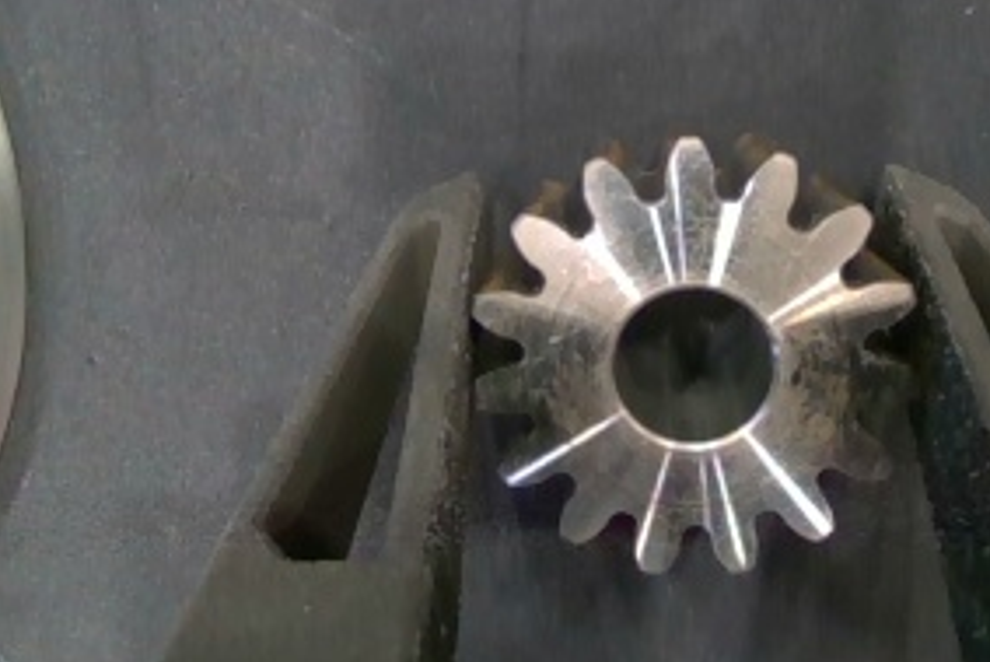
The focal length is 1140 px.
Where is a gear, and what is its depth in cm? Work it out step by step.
Location: (669, 436)
Edge pixels: (654, 570), (714, 168)
Size in the image = √((714 - 654)² + (570 - 168)²) = 406 px
Physical size ≈ 4.0 cm
Distance from the camera = focal length · physical size / size in the image = 1140 · 4.0 / 406 = 11.2 cm
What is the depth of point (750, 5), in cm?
12.2
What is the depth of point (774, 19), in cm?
12.2
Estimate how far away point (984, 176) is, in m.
0.125
